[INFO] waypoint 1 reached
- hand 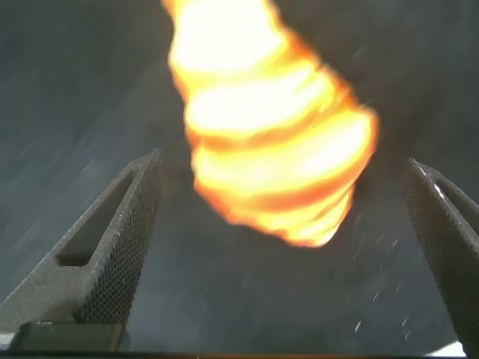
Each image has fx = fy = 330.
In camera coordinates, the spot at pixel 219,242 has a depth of 205 millimeters.
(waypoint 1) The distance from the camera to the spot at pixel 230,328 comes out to 253 millimeters.
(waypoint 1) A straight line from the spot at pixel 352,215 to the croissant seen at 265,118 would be 106 millimeters long.
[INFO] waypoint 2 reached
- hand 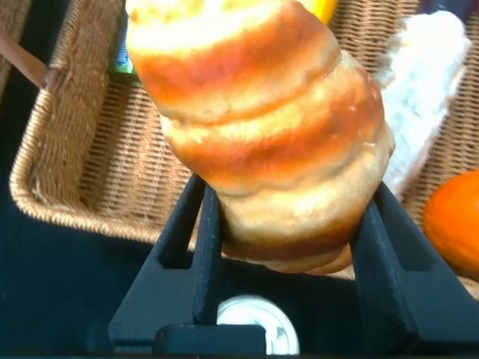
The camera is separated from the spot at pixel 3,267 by 273 millimeters.
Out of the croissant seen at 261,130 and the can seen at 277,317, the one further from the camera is the can.
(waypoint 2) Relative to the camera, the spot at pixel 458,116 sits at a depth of 277 millimeters.
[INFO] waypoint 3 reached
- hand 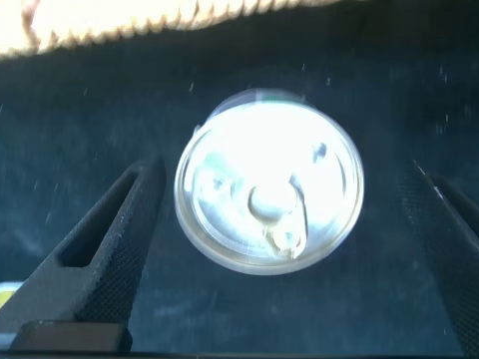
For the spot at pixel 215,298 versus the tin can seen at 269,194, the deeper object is the spot at pixel 215,298.
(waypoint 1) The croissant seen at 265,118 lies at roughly 127 millimeters from the camera.
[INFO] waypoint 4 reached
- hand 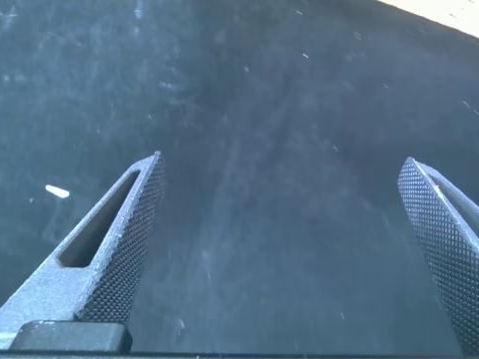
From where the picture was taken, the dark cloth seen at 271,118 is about 293 millimeters away.
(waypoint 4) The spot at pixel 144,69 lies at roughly 303 millimeters from the camera.
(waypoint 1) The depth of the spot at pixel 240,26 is 120 millimeters.
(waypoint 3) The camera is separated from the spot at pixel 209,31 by 122 millimeters.
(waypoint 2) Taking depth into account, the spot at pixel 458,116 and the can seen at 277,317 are 235 millimeters apart.
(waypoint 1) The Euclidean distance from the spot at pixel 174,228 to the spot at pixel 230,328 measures 108 millimeters.
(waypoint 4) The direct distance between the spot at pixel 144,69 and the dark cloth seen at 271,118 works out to 125 millimeters.
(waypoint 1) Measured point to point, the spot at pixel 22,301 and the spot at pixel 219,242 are 139 millimeters apart.
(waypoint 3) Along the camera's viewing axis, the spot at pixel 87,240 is 89 millimeters out.
